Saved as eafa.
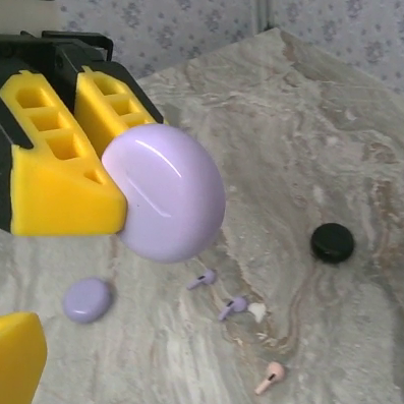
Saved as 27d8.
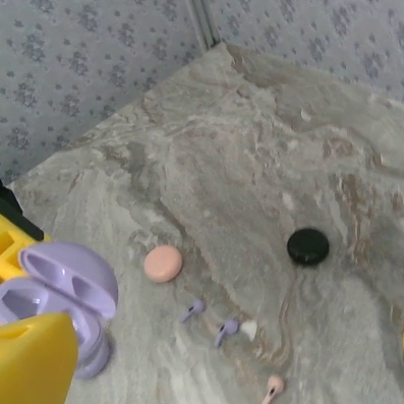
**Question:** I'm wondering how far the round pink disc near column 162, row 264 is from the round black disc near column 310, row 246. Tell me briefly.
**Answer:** Around 18.2 centimetres, point to point.

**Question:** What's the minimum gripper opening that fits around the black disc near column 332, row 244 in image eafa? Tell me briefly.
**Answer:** Roughly 4.8 centimetres.

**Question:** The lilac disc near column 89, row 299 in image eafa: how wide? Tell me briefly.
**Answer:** Around 5.2 centimetres, I'd say.

